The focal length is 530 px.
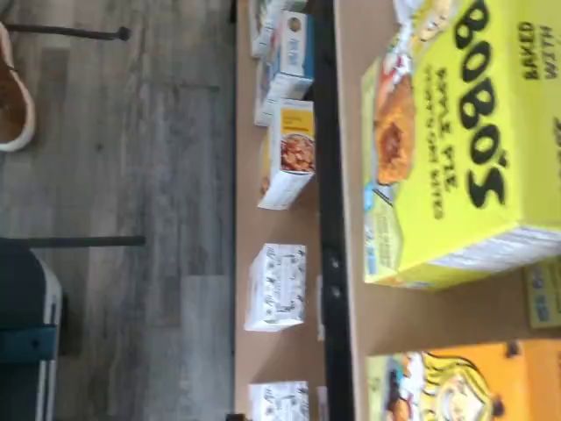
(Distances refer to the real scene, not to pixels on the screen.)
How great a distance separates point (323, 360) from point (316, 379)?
34 mm

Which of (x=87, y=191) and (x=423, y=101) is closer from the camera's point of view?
(x=423, y=101)

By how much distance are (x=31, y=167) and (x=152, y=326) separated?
39.4 centimetres

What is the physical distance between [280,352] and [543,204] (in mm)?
800

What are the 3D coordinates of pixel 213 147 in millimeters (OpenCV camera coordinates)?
(-160, -155, 1133)

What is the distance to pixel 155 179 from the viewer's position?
1088 mm

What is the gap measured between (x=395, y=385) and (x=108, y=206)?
2.898 ft

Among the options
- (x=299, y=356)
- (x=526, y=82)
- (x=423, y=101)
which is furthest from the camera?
(x=299, y=356)

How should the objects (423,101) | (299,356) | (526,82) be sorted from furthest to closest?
1. (299,356)
2. (423,101)
3. (526,82)

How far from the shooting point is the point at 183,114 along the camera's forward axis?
1.14m

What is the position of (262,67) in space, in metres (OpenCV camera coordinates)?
(-0.051, -0.305, 1.064)

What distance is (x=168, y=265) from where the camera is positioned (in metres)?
1.04

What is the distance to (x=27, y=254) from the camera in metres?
0.68

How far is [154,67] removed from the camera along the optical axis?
3.816ft

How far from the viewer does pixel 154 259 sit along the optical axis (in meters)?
1.04

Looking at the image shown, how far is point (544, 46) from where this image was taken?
8.71 inches

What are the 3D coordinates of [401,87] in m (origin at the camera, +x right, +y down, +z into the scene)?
(0.067, -0.078, 0.310)

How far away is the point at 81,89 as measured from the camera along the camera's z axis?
1.12 meters

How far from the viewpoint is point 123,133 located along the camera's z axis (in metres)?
1.10

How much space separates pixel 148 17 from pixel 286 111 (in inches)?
20.69

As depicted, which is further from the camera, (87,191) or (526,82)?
(87,191)

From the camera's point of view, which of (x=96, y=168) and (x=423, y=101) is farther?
(x=96, y=168)

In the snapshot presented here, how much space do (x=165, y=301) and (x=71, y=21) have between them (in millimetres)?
650
